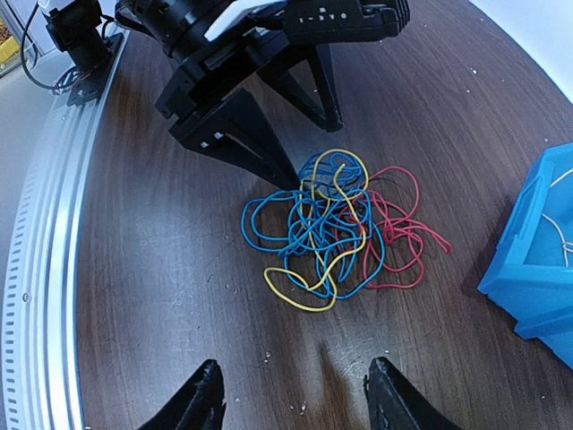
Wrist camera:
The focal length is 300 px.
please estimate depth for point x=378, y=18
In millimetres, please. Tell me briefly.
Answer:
Seen from the camera, point x=378, y=18 lies at a depth of 95 millimetres.
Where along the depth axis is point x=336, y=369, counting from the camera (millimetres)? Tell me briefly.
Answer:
Along the camera's viewing axis, point x=336, y=369 is 204 millimetres out.
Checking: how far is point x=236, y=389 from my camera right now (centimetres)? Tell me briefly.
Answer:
Point x=236, y=389 lies at roughly 20.1 centimetres from the camera.
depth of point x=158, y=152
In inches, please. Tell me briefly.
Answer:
Point x=158, y=152 sits 12.2 inches from the camera.
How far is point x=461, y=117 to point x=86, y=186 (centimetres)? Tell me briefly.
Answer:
The distance from point x=461, y=117 to point x=86, y=186 is 44.5 centimetres.
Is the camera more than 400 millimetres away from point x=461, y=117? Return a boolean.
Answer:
false
